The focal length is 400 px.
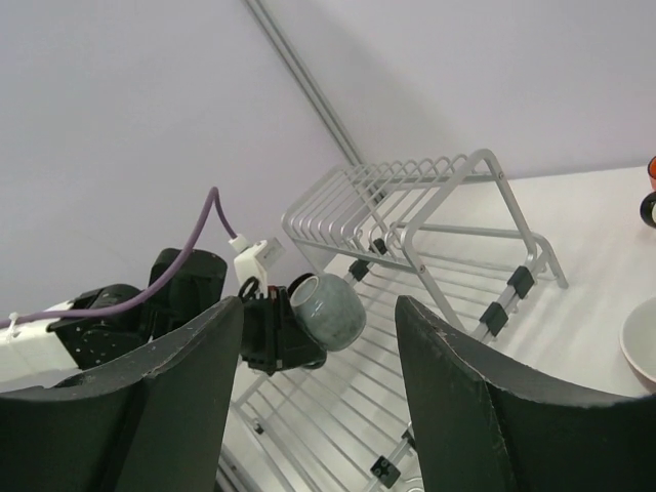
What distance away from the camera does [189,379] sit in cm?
9.0

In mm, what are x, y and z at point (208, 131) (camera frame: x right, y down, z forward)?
(-253, -251, 851)

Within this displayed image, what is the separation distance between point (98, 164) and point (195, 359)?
2.551ft

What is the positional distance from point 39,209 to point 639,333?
86.7cm

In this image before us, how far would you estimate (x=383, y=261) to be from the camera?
451 millimetres

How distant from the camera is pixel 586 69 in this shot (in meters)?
0.577

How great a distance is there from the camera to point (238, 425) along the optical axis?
692mm

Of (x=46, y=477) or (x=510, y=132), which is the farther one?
(x=510, y=132)

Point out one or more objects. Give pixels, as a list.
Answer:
- tines (379, 179)

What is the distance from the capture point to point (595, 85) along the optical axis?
58.5cm

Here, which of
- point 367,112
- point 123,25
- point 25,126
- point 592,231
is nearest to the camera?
point 592,231

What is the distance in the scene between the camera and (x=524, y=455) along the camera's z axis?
58mm

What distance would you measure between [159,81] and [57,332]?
588 mm

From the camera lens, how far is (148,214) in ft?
2.587

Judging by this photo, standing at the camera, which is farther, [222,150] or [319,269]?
[222,150]

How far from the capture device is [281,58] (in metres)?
0.939

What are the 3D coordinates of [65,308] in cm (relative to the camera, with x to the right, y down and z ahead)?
(-27.1, 6.0, 41.0)

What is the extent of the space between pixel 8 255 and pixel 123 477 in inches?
31.04
